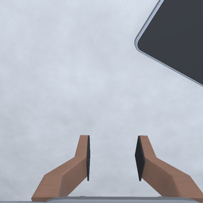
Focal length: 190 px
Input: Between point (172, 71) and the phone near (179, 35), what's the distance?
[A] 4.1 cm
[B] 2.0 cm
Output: [A]
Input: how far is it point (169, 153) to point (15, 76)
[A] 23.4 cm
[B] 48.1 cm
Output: [A]
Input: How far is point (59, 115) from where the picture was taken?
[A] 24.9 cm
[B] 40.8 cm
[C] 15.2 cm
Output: [A]
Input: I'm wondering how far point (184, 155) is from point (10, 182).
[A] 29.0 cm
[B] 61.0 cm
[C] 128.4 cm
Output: [A]
